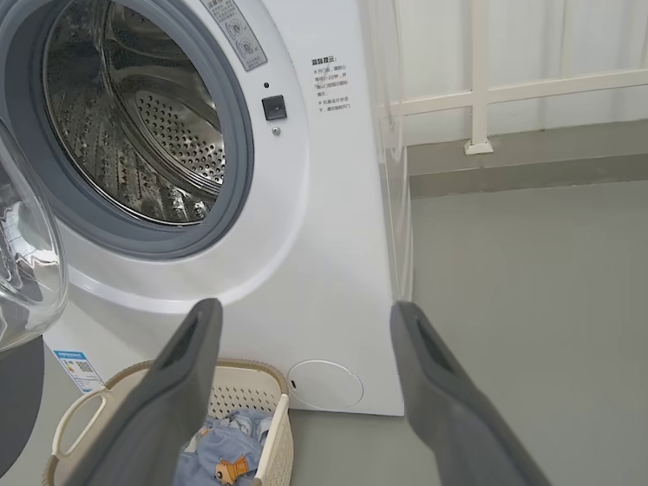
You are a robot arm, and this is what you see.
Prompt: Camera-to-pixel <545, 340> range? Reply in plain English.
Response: The distance from the camera to pixel <545, 340> comes out to 0.690m.

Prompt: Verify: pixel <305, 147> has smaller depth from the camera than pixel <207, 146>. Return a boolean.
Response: True

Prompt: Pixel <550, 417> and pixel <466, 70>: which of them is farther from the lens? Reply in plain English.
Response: Between pixel <466, 70> and pixel <550, 417>, the one that lies farther from the camera is pixel <466, 70>.

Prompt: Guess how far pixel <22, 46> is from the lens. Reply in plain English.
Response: The camera sees pixel <22, 46> at a depth of 0.442m.

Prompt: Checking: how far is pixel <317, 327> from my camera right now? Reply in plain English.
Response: The estimated depth of pixel <317, 327> from the camera is 0.528m.

